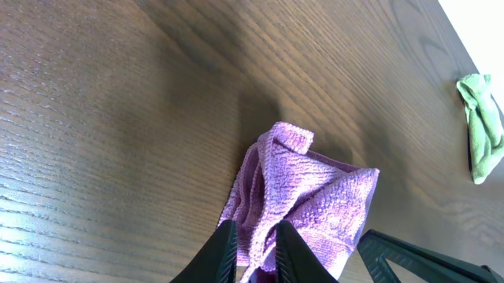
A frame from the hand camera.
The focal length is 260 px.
**Which way is the cloth seen at [294, 185], left or right of the gripper jaws?**
Right.

**In gripper-forward terms, how far away is the cloth seen at [294, 185] from the tips?**
Approx. 7.2 centimetres.

